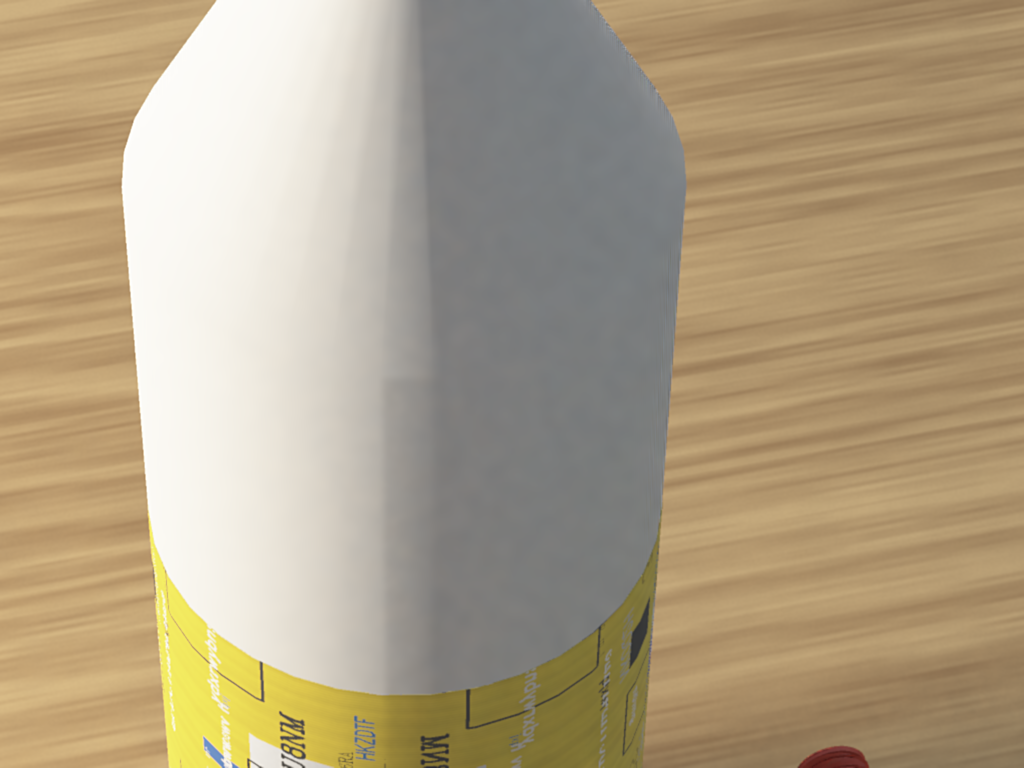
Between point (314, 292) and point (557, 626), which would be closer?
point (314, 292)

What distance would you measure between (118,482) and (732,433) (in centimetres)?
14.1

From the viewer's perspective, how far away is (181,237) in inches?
22.02

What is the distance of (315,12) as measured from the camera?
53.6 centimetres

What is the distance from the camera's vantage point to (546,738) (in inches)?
24.79

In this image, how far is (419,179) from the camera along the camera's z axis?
54.0 centimetres

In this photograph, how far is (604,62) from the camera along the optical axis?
0.560m

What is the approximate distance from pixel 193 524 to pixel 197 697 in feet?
0.158

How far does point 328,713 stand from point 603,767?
2.42 inches

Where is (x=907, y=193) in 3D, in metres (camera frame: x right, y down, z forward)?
(0.097, -0.047, 0.908)

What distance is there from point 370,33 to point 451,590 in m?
0.101

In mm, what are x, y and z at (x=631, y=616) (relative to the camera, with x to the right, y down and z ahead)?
(20, 39, 630)

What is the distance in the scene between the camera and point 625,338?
569 mm

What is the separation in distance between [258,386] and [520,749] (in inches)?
3.89

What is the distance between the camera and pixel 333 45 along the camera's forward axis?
1.757 ft

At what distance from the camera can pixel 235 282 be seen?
1.816 feet

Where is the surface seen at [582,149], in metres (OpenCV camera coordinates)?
(0.010, -0.035, 0.552)

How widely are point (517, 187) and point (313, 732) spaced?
11.9cm

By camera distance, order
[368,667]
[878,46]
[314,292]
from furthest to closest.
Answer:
[878,46]
[368,667]
[314,292]

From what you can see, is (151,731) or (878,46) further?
(878,46)

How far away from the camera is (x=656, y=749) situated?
2.605 feet

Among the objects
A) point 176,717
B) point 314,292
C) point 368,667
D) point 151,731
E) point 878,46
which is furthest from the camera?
point 878,46
